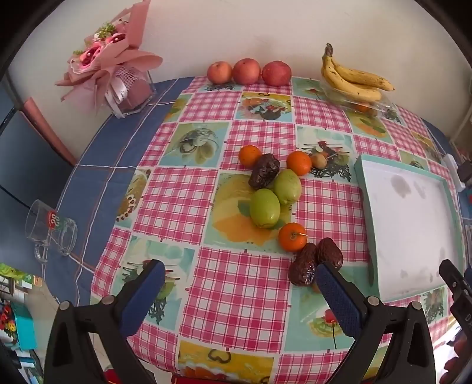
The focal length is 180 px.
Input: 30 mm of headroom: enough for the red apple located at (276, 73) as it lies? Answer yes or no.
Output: no
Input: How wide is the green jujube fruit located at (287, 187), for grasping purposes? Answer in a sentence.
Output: To fit around the green jujube fruit located at (287, 187), the fingers should spread 38 mm.
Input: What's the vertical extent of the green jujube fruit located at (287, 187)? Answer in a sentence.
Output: The green jujube fruit located at (287, 187) stands 34 mm high.
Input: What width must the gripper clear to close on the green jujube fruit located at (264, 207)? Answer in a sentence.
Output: In reality, the green jujube fruit located at (264, 207) is 38 mm wide.
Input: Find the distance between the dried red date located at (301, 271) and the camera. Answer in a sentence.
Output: The dried red date located at (301, 271) appears at a camera distance of 183 mm.
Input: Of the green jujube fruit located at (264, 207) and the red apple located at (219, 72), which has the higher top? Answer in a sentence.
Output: Of the green jujube fruit located at (264, 207) and the red apple located at (219, 72), the red apple is taller.
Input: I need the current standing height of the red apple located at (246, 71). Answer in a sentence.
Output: As it sits, the red apple located at (246, 71) is 63 mm tall.
